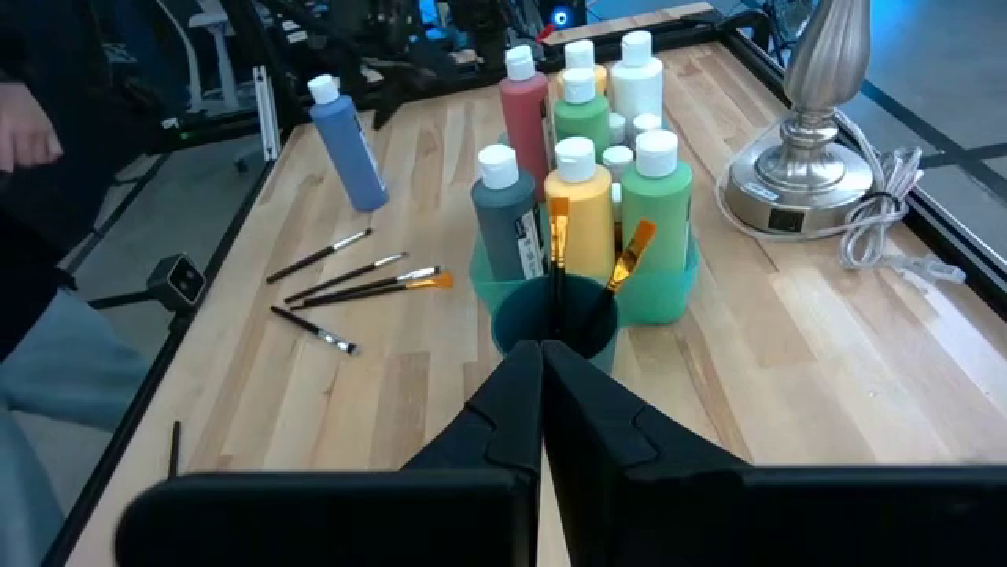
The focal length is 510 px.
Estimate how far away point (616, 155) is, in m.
0.451
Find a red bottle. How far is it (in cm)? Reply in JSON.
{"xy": [526, 84], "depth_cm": 50.1}
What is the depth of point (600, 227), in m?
0.374
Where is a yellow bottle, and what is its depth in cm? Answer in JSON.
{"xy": [578, 181], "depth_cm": 35.9}
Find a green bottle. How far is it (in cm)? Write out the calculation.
Location: (582, 109)
Opposite edges: (554, 115), (608, 115)
Span in pixels = 608 - 554 = 54 px
Actual span ≈ 4.8 cm
Distance = focal length * actual span / span in pixels = 510 * 4.8 / 54 = 45.3 cm
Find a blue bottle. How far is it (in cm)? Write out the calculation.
Location: (334, 111)
Opposite edges: (317, 78), (377, 207)
Span in pixels = sqrt((377 - 317)^2 + (207 - 78)^2) = 142 px
Actual span ≈ 16.3 cm
Distance = focal length * actual span / span in pixels = 510 * 16.3 / 142 = 58.5 cm
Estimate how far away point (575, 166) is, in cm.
35.3
